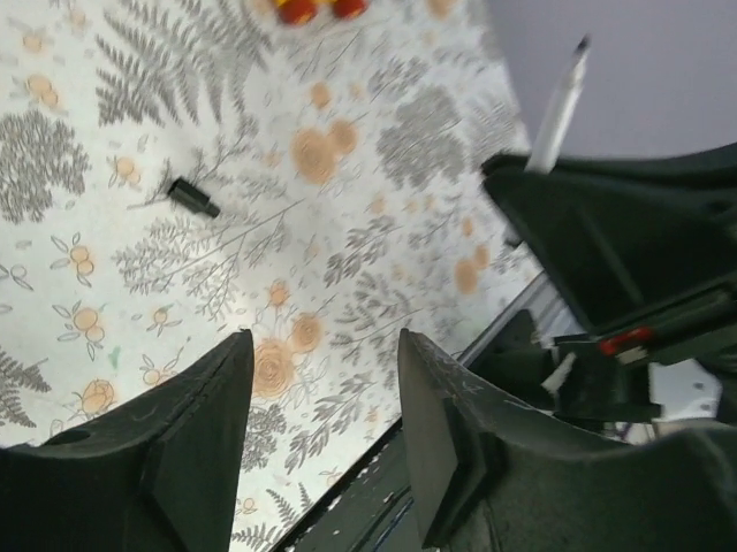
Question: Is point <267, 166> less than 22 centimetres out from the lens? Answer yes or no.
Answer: No.

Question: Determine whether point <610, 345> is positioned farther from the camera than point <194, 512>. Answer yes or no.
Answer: Yes.

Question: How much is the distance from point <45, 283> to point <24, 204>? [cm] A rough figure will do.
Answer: 4 centimetres.

